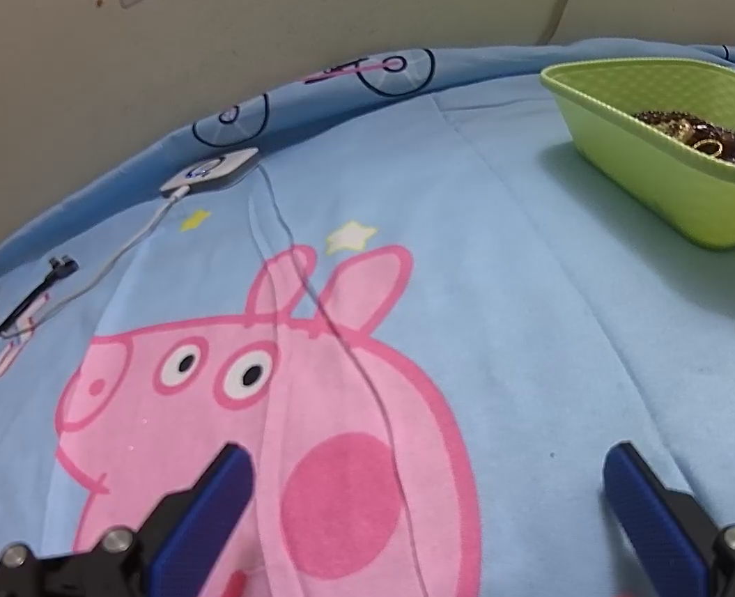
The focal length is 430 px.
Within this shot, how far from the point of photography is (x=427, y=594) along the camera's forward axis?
9.5cm

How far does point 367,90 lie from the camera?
0.342 m

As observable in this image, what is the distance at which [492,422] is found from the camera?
0.128m

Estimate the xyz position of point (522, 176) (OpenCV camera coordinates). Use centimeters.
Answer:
(8.7, -7.2, 22.9)

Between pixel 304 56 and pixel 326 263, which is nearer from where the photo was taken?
pixel 326 263

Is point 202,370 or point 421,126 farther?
point 421,126

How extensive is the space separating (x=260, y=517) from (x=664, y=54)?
1.614 ft

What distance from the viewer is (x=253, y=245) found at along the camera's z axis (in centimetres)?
24.9

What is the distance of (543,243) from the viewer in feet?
0.594

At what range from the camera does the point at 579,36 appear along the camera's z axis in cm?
34.0

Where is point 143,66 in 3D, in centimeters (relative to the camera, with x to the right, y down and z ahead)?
(-22.0, -22.3, 32.7)

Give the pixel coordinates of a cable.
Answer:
[129,246]

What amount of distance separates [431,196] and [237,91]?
0.249 meters

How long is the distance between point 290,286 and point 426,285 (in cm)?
6.8

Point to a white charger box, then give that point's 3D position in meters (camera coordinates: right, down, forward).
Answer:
(210, 171), at (-0.139, -0.112, 0.349)

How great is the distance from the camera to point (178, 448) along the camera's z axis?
156mm

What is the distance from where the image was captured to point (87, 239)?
365 millimetres

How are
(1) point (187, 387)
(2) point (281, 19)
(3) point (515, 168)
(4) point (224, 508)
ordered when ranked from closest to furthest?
(4) point (224, 508) < (1) point (187, 387) < (3) point (515, 168) < (2) point (281, 19)

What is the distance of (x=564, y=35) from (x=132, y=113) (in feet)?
1.418
